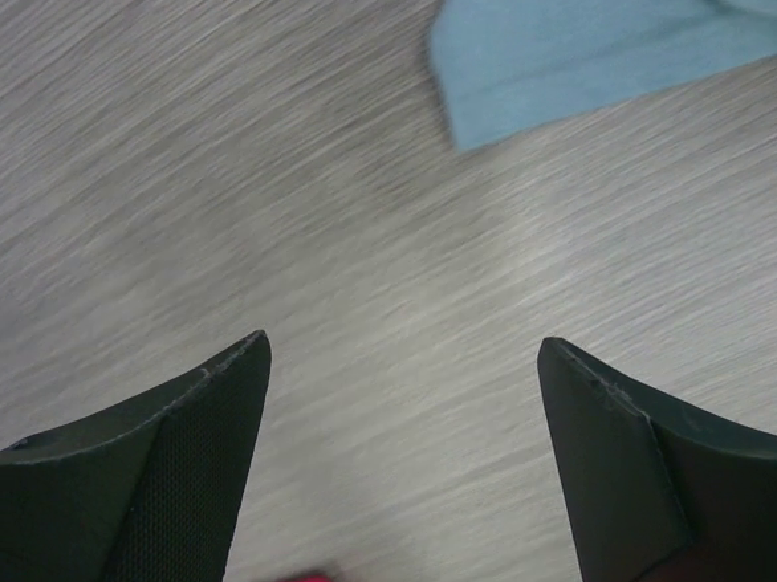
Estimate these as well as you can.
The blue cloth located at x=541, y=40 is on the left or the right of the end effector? Right.
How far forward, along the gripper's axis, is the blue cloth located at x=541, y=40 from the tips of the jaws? 14.2 cm.
